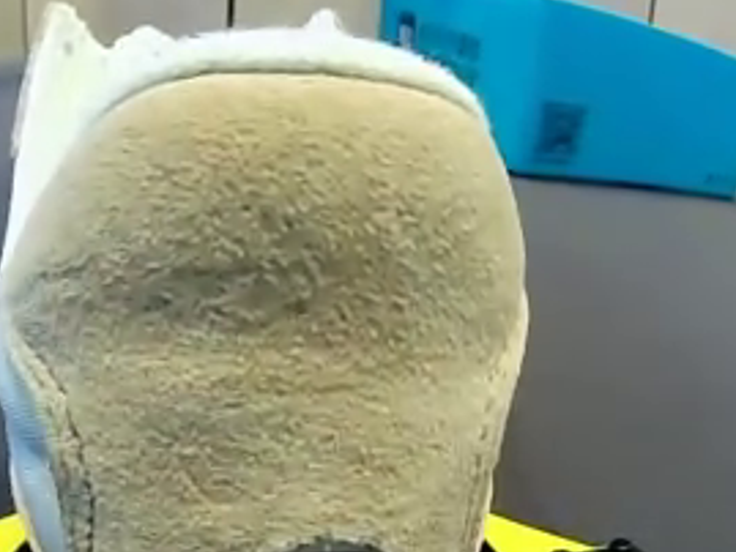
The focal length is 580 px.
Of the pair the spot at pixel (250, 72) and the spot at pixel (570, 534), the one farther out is the spot at pixel (570, 534).
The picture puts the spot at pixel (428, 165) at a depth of 0.068m.
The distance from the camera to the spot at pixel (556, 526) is 0.151m.
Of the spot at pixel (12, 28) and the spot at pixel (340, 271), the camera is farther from the spot at pixel (12, 28).
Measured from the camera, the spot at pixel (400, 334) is 0.071m away.
